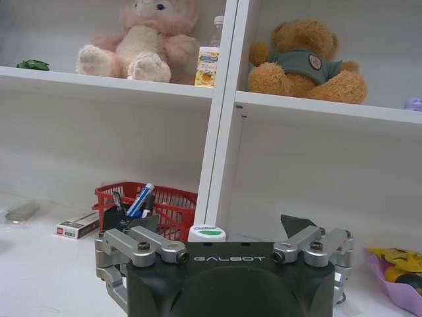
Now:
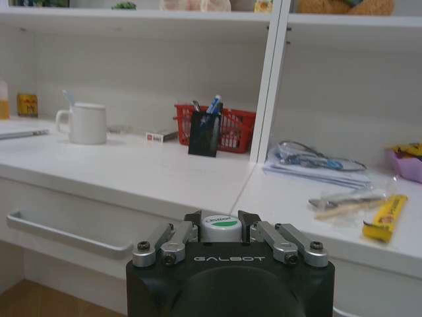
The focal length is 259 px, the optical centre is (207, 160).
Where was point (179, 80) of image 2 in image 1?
[116, 149]
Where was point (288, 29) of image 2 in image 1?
[237, 106]
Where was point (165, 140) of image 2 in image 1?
[81, 235]
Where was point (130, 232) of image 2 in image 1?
out of view
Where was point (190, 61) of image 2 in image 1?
[130, 128]
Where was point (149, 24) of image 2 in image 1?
[67, 87]
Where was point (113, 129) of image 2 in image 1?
[16, 215]
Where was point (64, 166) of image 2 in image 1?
out of view
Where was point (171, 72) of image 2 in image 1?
[107, 139]
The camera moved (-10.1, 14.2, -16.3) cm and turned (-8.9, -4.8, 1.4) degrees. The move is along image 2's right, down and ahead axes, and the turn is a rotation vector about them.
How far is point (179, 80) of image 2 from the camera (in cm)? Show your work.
Match in image 1: (116, 149)
Lens distortion: small
Corrected for the turn = (116, 149) rotated by (8.9, 4.8, -1.4) degrees = (138, 111)
Shift in x = 138 - 179 = -41 px
Pixels from centre = 138 - 207 = -69 px
Depth = (focal length · move right - pixels from centre · move ahead) / shift = (259 · (-10.1) - (-69) · (-16.3)) / (-41) = (-2615.9 - 1124.7) / (-41) = -3740.6 / (-41) = 91.2 cm
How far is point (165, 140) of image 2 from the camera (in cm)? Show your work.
Match in image 1: (81, 235)
Lens distortion: small
Corrected for the turn = (81, 235) rotated by (8.9, 4.8, -1.4) degrees = (112, 194)
Shift in y = 194 - 140 = 54 px
Pixels from centre = 194 - 160 = 34 px
Depth = (focal length · move down - pixels from centre · move ahead) / shift = (259 · 14.2 - 34 · (-16.3)) / 54 = (3677.8 - (-554.2)) / 54 = 4232 / 54 = 78.4 cm
